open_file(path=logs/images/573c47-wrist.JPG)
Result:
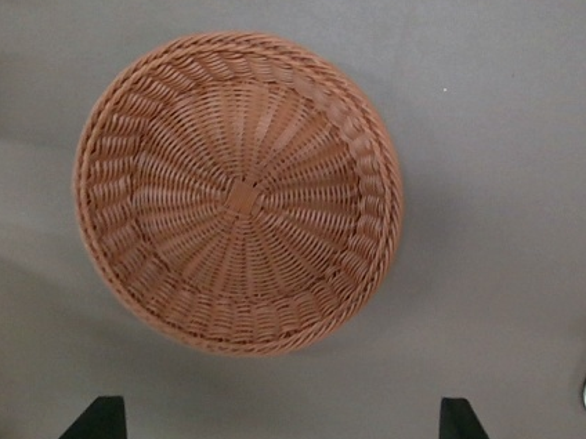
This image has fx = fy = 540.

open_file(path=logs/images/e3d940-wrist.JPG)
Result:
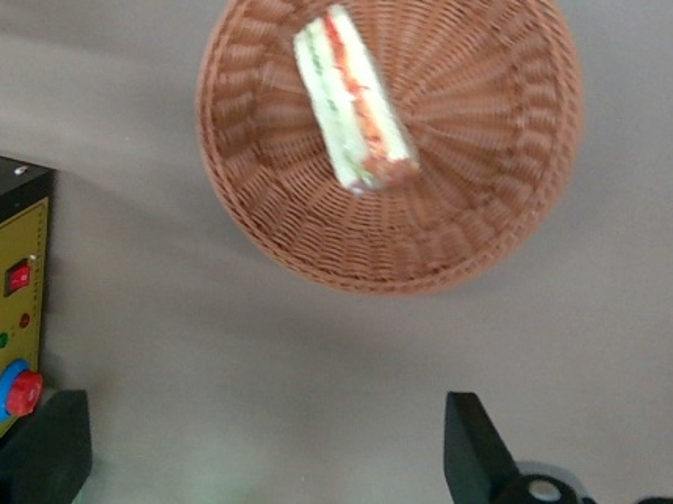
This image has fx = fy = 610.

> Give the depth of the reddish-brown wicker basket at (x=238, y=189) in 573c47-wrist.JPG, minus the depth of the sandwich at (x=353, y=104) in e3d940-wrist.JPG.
84 millimetres.
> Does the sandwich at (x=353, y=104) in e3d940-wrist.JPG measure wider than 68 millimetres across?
No.
